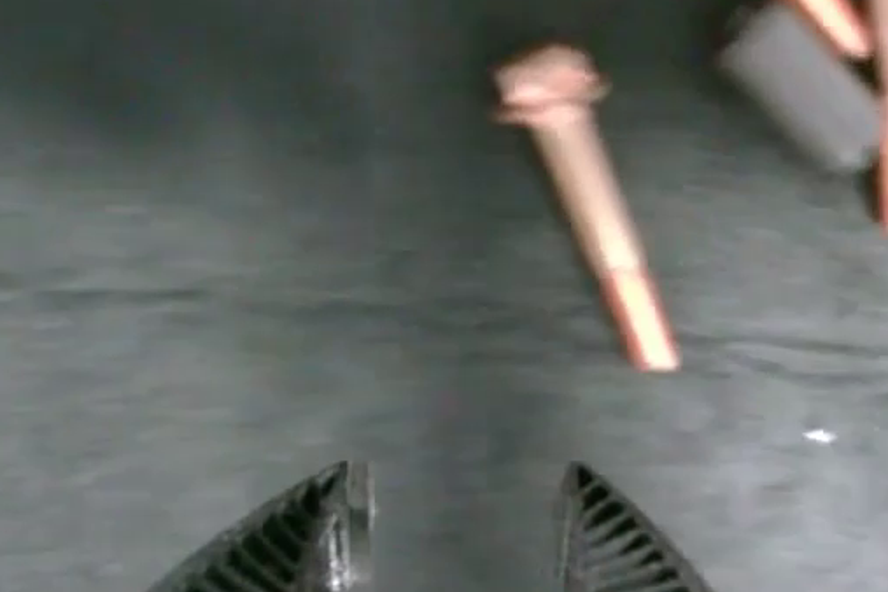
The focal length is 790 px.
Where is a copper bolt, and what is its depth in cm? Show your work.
Location: (589, 216)
Opposite edges: (527, 55), (665, 312)
Size in pixels = √((665 - 527)² + (312 - 55)²) = 292 px
Actual size ≈ 6.6 cm
Depth = focal length · actual size / size in pixels = 790 · 6.6 / 292 = 17.9 cm
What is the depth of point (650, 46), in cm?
16.5
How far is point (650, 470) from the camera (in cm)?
20.2
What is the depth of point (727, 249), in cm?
18.1
